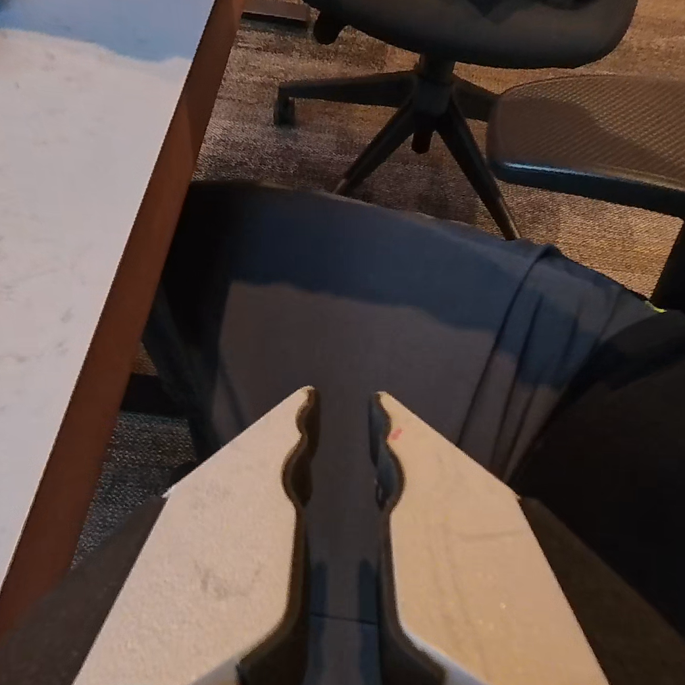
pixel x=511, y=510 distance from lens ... 0.09 m
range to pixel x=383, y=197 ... 1.24 m
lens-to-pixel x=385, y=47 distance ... 1.57 m
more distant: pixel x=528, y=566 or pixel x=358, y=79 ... pixel x=358, y=79
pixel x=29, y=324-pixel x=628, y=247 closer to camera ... pixel x=29, y=324
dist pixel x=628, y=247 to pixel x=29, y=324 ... 1.31 m
